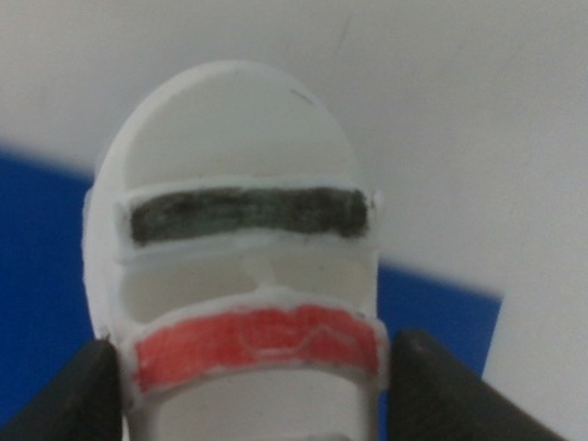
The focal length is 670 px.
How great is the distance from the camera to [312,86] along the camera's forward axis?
192mm

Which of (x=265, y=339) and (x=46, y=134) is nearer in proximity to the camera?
(x=265, y=339)

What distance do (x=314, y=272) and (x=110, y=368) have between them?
37 mm

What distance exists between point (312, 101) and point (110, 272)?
8.8cm

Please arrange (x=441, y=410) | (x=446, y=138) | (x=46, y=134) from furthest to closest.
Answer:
(x=446, y=138) > (x=46, y=134) > (x=441, y=410)

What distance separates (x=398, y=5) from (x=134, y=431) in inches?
5.62

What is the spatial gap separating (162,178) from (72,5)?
0.089 meters

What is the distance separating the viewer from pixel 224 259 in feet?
0.366

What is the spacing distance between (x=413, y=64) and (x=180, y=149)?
104 millimetres

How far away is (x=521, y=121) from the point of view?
0.685 ft

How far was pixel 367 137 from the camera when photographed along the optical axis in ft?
0.644

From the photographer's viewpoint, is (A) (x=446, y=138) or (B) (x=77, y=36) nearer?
(B) (x=77, y=36)

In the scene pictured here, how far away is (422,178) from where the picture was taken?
0.659 feet

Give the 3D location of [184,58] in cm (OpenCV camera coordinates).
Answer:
(-3.0, -4.5, 18.4)

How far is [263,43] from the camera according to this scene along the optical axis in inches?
7.42

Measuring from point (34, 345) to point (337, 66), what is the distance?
0.377 feet

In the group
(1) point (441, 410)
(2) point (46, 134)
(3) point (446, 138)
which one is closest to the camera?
(1) point (441, 410)

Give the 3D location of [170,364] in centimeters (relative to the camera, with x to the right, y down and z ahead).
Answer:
(-2.0, 2.3, 10.5)

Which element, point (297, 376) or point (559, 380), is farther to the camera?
point (559, 380)

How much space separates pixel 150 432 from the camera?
10.5 cm

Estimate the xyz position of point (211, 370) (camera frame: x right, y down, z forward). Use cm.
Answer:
(-1.3, 2.4, 10.5)

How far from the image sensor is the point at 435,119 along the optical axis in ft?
0.661

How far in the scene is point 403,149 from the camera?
0.653 feet
